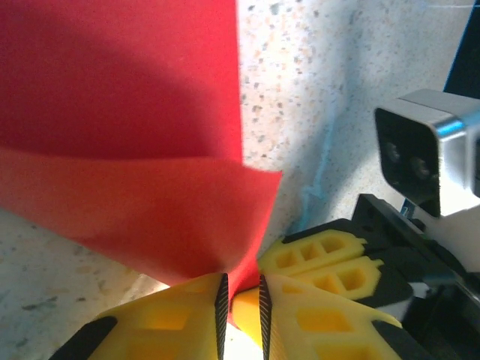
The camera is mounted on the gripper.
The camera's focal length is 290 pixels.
I'd like to know the vertical offset, gripper frame, from my fingers' line to the paper located at (136, 112). (in millimeters) No need to be exact.
Answer: 57 up
To grab the paper located at (136, 112), do I steer left or right?
Answer: left
